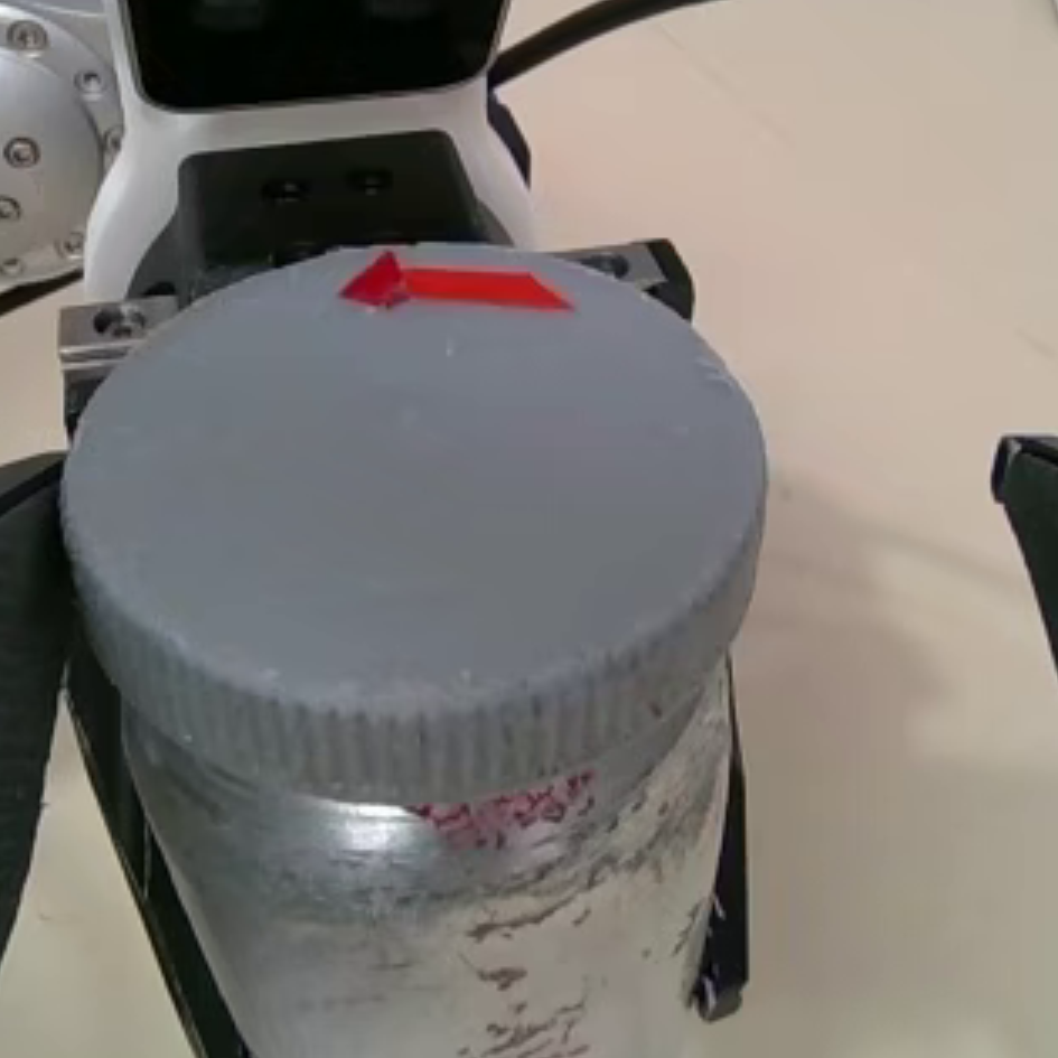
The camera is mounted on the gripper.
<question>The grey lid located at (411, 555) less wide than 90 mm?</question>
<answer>Yes.</answer>
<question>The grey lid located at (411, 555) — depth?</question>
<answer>It's 3.2 in away.</answer>
